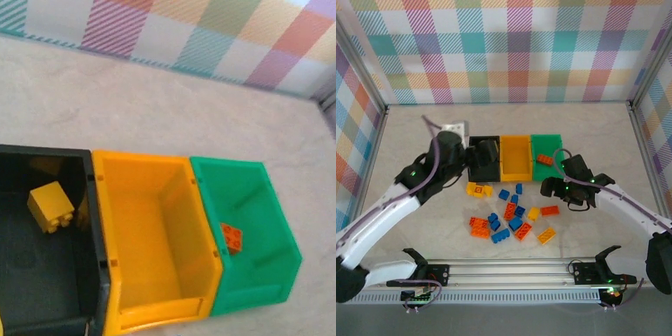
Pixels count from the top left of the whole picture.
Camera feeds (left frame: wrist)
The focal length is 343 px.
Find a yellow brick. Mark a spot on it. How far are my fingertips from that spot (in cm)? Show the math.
Where the fingertips would meet: pixel (171, 318), depth ~ 9.3 cm
Yellow brick: pixel (51, 207), depth ~ 35.3 cm
Ahead = object depth - fingertip depth = 35.3 - 9.3 = 26.0 cm
Right of the fingertips ~ -12.1 cm
Down from the fingertips ~ -1.6 cm
Straight-line distance = sqrt(ahead**2 + right**2 + down**2) = sqrt(26.0**2 + (-12.1)**2 + (-1.6)**2) = 28.7 cm
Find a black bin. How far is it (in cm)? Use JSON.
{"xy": [8, 266], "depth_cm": 33.8}
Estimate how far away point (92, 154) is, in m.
0.355
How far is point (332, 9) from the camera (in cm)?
61.4
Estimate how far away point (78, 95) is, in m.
0.492
